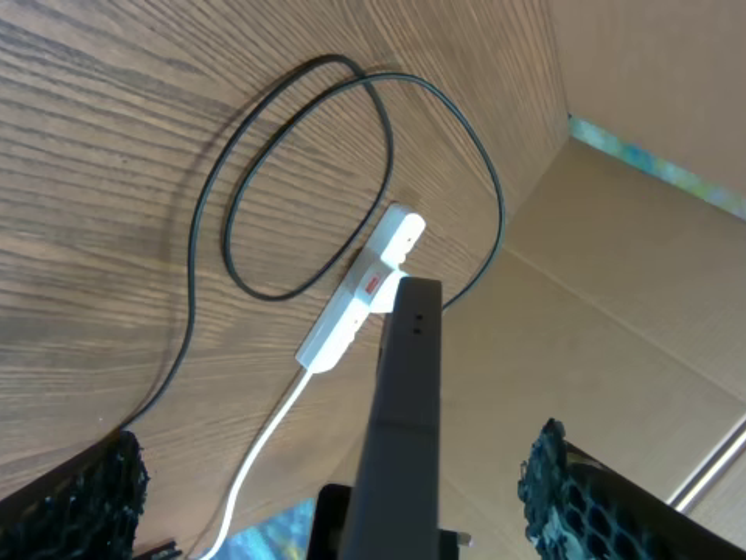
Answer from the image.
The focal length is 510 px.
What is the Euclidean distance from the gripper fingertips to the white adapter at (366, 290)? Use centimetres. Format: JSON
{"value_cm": 41.8}

